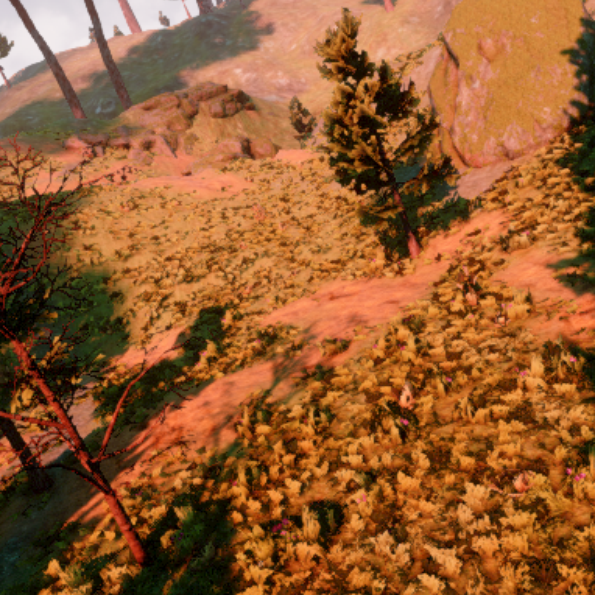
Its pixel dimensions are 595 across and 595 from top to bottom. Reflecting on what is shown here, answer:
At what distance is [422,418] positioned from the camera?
715cm

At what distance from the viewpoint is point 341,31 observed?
11.6 meters

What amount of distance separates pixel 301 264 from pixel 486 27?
9310 millimetres

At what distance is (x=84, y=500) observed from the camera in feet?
26.9

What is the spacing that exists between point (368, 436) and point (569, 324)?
3.88 metres

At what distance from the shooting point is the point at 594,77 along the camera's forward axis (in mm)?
13711

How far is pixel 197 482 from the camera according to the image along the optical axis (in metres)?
7.34

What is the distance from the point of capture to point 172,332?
15.5 m

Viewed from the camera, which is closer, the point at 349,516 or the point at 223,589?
the point at 223,589

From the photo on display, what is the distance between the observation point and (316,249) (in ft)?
53.7

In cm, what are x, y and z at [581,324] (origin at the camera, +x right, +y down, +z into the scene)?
(458, 44, 772)

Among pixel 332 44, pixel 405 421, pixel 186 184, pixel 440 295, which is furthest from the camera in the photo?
pixel 186 184

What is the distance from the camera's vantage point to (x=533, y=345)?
306 inches

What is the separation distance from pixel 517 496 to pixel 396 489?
152 centimetres

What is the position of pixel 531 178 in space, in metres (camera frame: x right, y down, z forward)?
(6.25, -3.15, 12.97)

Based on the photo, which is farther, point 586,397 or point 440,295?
point 440,295

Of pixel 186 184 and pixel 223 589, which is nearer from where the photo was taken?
pixel 223 589

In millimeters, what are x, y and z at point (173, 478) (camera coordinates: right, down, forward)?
(-1898, 2827, 7789)

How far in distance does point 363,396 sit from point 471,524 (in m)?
3.16

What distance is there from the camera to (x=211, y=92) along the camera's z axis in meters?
38.9

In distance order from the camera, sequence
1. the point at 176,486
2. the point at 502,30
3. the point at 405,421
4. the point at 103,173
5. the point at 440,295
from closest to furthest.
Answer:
the point at 405,421, the point at 176,486, the point at 440,295, the point at 502,30, the point at 103,173

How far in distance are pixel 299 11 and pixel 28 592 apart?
6563 cm

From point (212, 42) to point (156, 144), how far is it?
1170 inches
